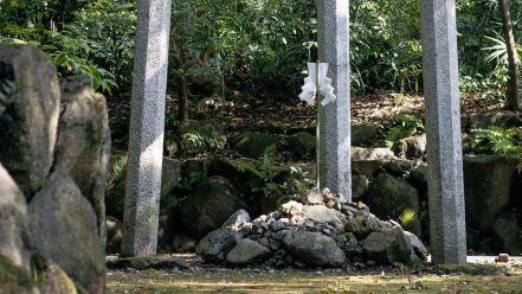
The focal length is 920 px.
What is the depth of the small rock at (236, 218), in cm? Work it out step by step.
Endpoints: (223, 228), (246, 210)
Real span ≈ 27.7 cm
Span in the image = sqrt((246 - 223)^2 + (228 - 210)^2) = 29 px
Distance = focal length * real span / span in the image = 920 * 27.7 / 29 = 878.8 cm
